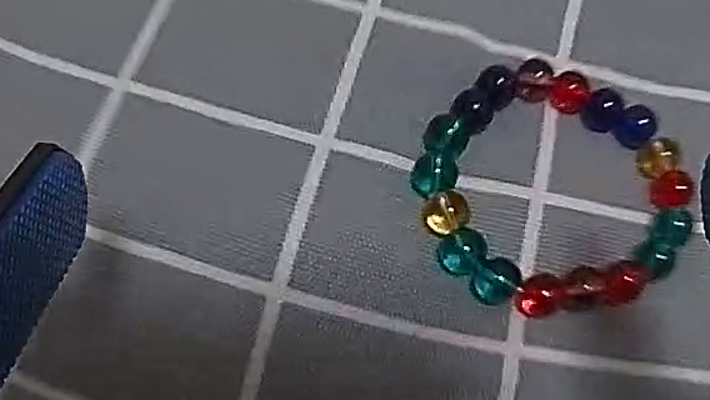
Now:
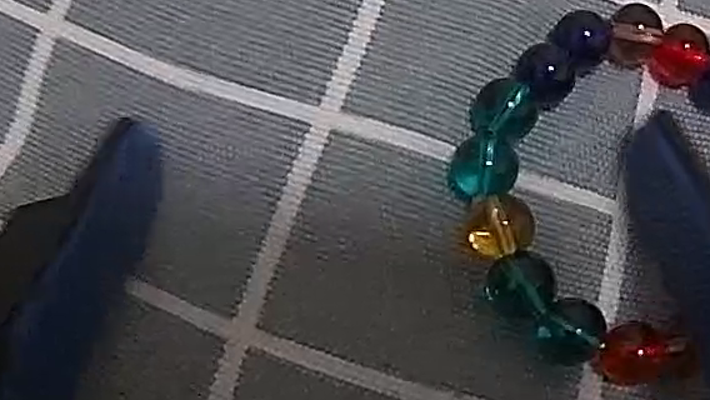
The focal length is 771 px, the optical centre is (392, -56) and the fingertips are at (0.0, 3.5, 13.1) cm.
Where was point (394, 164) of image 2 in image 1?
[374, 173]
